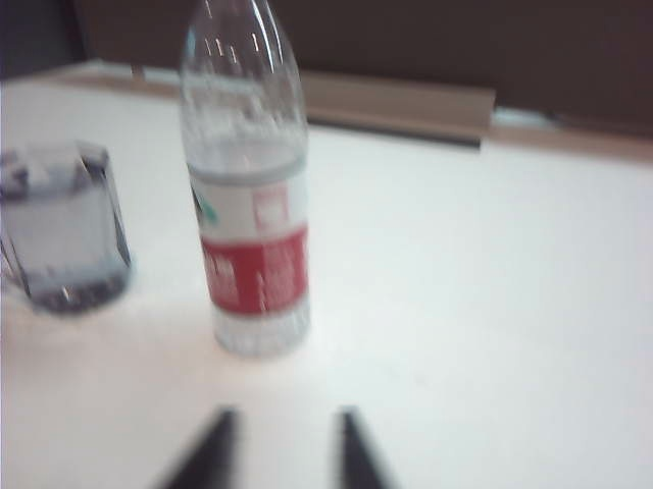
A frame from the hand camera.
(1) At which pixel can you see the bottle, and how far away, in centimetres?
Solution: column 250, row 204, 23 centimeters
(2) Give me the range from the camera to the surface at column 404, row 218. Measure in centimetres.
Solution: 45
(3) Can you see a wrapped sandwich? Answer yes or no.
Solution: no
